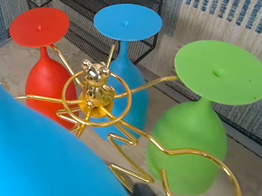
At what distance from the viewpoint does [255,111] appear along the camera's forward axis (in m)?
0.628

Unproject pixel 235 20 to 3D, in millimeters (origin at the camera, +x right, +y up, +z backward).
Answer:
(167, 131, -543)

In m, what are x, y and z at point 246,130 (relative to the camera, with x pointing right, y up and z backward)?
(0.207, -0.051, -0.662)

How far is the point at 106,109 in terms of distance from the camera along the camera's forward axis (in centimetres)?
27.4

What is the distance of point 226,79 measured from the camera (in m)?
0.290

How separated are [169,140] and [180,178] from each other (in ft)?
0.174

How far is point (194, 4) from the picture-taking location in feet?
1.859

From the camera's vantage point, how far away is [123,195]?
0.076 metres

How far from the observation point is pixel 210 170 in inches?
14.92

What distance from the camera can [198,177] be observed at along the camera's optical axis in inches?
14.99

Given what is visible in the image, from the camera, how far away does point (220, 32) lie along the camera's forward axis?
0.572m

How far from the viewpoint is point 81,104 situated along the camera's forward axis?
274 millimetres

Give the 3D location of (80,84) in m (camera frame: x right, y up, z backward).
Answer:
(-0.049, 0.012, -0.270)

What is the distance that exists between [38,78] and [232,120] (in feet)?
1.476
